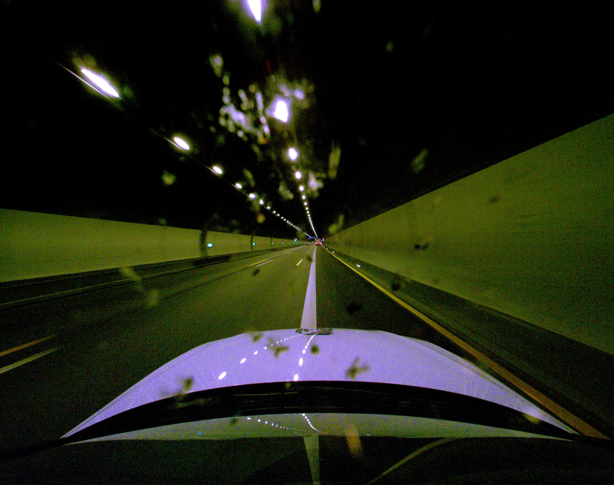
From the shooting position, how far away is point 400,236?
34.5 feet

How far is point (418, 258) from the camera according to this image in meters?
8.56

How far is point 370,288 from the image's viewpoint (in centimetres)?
753

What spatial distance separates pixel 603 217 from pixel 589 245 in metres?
0.40

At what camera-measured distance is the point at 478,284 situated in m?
5.23

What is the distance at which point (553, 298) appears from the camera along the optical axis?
11.9 feet

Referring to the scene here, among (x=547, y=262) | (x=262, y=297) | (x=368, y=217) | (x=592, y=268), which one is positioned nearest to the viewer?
(x=592, y=268)

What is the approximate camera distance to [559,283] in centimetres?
360

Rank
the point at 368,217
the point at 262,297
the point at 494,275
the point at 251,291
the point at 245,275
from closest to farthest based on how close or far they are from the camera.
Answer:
1. the point at 494,275
2. the point at 262,297
3. the point at 251,291
4. the point at 245,275
5. the point at 368,217

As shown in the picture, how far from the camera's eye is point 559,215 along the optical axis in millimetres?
3668

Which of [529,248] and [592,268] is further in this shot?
[529,248]

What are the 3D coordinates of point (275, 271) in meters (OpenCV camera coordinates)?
(-1.85, 1.59, 11.96)

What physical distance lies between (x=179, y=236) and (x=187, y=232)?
134 cm

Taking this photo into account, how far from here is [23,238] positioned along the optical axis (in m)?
10.2

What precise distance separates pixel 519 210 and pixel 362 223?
1384cm

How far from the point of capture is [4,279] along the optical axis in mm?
9338

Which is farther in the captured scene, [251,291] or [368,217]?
[368,217]

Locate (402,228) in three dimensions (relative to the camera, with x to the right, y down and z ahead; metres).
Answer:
(4.07, -0.56, 10.27)

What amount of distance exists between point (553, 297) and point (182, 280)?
10.8 m

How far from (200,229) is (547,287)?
26826mm

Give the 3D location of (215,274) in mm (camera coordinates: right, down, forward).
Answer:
(-4598, 1592, 11027)

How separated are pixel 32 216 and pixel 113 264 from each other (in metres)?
4.84

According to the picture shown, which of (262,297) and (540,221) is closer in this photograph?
(540,221)
